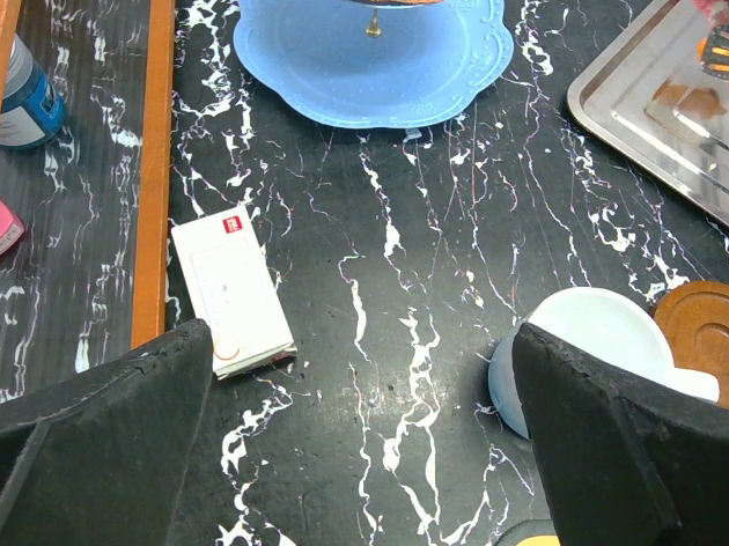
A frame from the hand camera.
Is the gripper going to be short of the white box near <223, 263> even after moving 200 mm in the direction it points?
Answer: Nope.
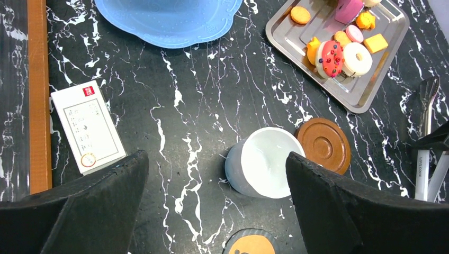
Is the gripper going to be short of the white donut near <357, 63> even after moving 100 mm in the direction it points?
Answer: Yep.
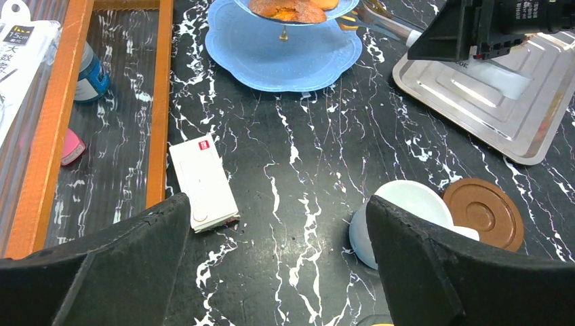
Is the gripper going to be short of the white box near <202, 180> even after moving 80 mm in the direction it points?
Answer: Yep.
